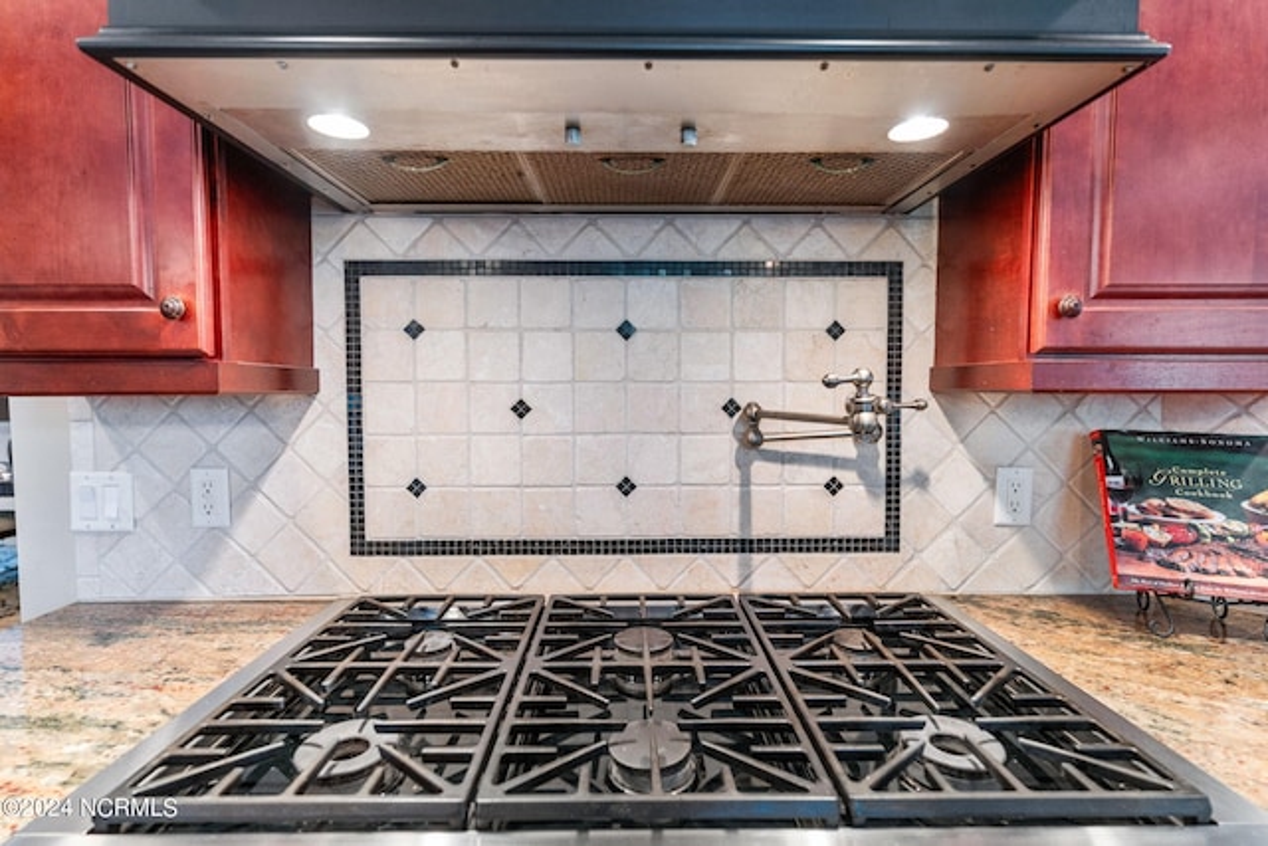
* **the black mosaic tile border camera depth (cm):** 147.9
* **dist the black mosaic tile border at x=633, y=541 to the cast iron burner grate at x=950, y=722 (cm):** 64.9
* **3D distance between the pot filler faucet at x=850, y=421 and the gas burner cap at x=955, y=745 (cm):** 56.7
